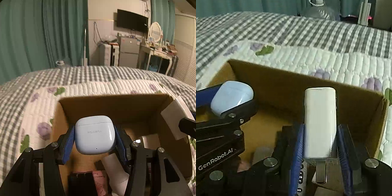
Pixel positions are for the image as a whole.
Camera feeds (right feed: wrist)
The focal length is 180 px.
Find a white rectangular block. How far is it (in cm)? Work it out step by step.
Location: (320, 122)
Edges: (304, 122), (336, 123)
Span in pixels = √((336 - 304)² + (123 - 122)²) = 32 px
Actual span ≈ 2.2 cm
Depth = focal length · actual span / span in pixels = 180 · 2.2 / 32 = 12.4 cm
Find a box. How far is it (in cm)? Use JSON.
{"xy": [309, 75], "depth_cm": 20.4}
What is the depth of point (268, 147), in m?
0.234
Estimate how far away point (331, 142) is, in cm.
11.1
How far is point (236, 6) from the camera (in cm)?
117.4
